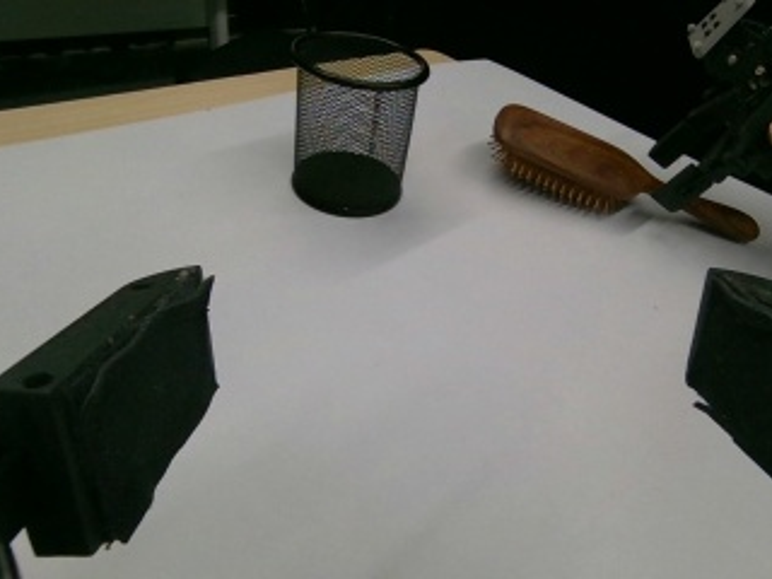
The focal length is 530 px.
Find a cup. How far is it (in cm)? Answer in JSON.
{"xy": [365, 138], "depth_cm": 33.3}
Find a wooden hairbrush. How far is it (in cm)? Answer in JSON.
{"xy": [572, 165], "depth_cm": 41.5}
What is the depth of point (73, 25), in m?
1.398
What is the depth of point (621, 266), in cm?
39.0
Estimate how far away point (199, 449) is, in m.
0.228
